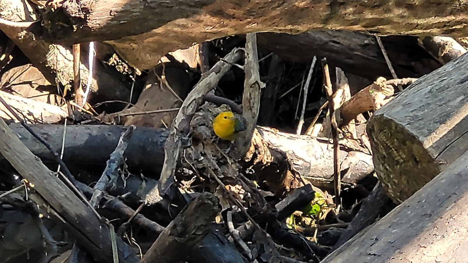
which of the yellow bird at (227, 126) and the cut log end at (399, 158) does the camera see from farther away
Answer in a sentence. Between the yellow bird at (227, 126) and the cut log end at (399, 158), the object deeper in the scene is the yellow bird.
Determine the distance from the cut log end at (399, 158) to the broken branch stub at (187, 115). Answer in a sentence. The real-world distance between the cut log end at (399, 158) and the broken branch stub at (187, 115) is approximately 0.63 m.
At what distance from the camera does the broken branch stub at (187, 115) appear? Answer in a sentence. The depth at the broken branch stub at (187, 115) is 2.02 m.
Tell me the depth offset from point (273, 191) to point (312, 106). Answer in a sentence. Relative to the camera, point (312, 106) is deeper than point (273, 191) by 0.47 m.
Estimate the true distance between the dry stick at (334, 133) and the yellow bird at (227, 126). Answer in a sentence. A straight line from the dry stick at (334, 133) to the yellow bird at (227, 126) would be 0.41 m long.
